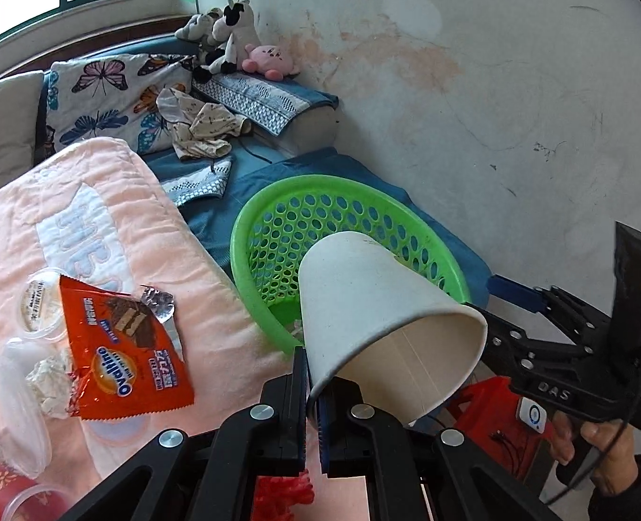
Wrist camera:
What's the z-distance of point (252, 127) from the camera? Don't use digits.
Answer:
ninety-three centimetres
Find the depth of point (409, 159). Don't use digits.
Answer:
eighty-eight centimetres
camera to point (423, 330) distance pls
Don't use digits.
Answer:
thirteen centimetres
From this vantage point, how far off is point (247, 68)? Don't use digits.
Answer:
eighty-nine centimetres
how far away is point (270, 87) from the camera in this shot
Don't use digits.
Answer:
eighty-eight centimetres
